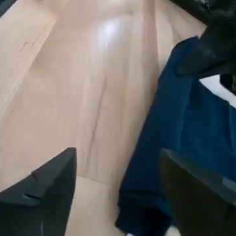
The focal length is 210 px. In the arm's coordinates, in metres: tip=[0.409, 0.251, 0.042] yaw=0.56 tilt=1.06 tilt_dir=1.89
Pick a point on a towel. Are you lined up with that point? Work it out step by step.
Towel: at (202, 145)
Spot straight below the gripper: (84, 186)
Gap right in the picture ≈ 0.135 m
Gap up in the picture ≈ 0.065 m
Picture right, in the arm's axes = (cos(yaw), sin(yaw)) = (cos(0.56), sin(0.56)) = (0.847, 0.531)
Picture up, in the arm's axes = (-sin(yaw), cos(yaw)) = (-0.531, 0.847)
Move = gap right × picture right + gap up × picture up = 0.135 × (0.847, 0.531) + 0.065 × (-0.531, 0.847) = (0.080, 0.127) m
Goal = tip + move = (0.409, 0.251) + (0.080, 0.127) = (0.489, 0.378) m
Distance to move = √(0.080² + 0.127²) = 0.150 m
Lined up (within 0.02 m)? 0.150 ≥ 0.02, so no
